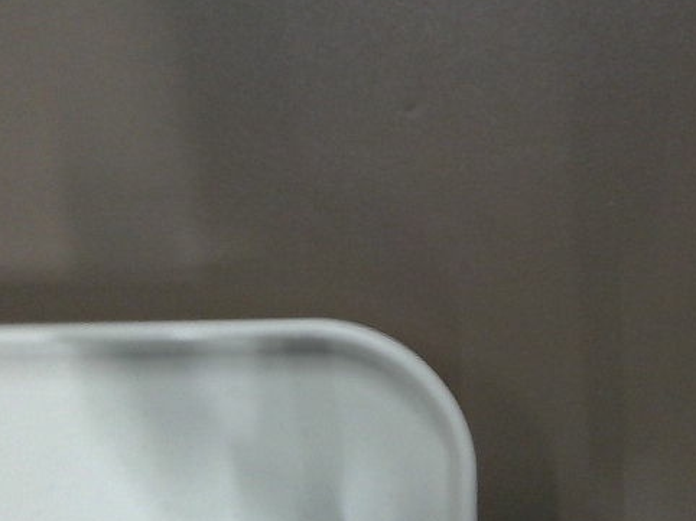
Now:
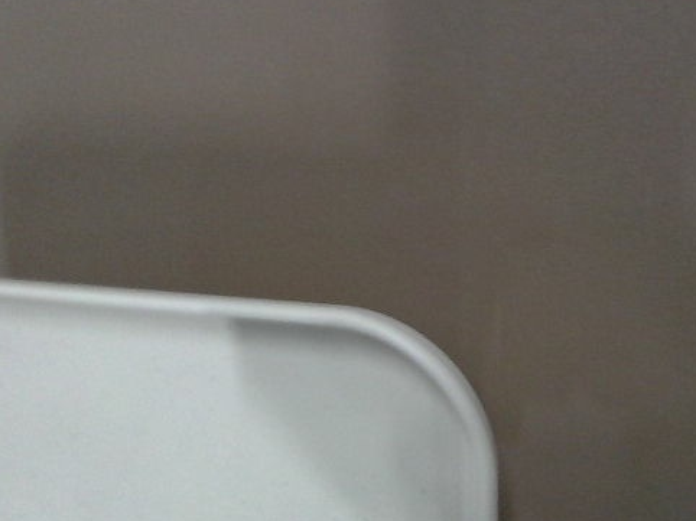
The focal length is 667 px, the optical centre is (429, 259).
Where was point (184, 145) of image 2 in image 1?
out of view
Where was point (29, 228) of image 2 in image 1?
out of view
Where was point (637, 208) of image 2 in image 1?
out of view
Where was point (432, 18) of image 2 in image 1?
out of view
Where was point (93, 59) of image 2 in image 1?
out of view
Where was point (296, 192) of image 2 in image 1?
out of view
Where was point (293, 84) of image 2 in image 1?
out of view
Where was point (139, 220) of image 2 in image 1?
out of view
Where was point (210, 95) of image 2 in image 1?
out of view
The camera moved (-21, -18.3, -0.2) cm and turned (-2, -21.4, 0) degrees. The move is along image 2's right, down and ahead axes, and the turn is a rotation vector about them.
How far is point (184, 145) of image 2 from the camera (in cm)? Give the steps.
In image 1: out of view, so can't triangulate
Depth ~ 23.3 cm
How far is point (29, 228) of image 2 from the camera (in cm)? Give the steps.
In image 1: out of view, so can't triangulate
Depth ~ 26.9 cm
